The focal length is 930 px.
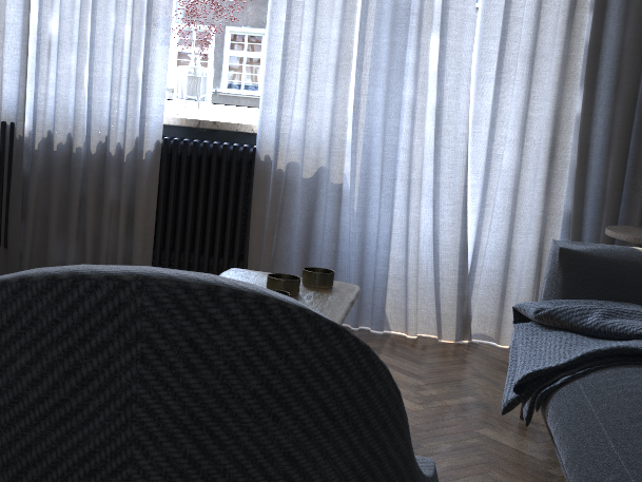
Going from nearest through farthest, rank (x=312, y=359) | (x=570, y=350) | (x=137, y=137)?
(x=312, y=359) < (x=570, y=350) < (x=137, y=137)

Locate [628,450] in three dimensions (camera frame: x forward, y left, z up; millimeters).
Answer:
(1732, -555, -380)

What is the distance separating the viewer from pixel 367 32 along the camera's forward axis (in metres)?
3.95

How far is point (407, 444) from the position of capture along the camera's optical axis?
80 centimetres

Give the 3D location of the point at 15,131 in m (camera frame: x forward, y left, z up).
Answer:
(4.26, 1.42, 0.51)

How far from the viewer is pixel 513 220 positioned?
3.99 metres

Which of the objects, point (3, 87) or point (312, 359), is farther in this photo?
point (3, 87)

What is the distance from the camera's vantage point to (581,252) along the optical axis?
2875mm

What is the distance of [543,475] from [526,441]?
10.5 inches

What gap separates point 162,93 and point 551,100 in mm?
1678

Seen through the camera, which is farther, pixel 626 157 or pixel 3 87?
pixel 3 87

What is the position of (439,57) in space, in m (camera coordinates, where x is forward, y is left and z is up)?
(3.92, -0.49, 0.76)

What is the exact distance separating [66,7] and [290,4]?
1011 millimetres

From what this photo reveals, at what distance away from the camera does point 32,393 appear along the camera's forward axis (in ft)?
2.10

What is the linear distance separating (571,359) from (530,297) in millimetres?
1819

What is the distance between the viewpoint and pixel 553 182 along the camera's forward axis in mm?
3951

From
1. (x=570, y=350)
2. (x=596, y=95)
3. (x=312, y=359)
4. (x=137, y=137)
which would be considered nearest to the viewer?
(x=312, y=359)

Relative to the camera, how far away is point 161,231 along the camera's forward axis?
167 inches

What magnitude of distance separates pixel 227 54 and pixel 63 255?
48.6 inches

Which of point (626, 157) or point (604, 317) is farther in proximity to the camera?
point (626, 157)

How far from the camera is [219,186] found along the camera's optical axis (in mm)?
4183

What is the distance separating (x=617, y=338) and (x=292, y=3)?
7.18ft

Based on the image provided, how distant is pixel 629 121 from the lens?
3.88 metres
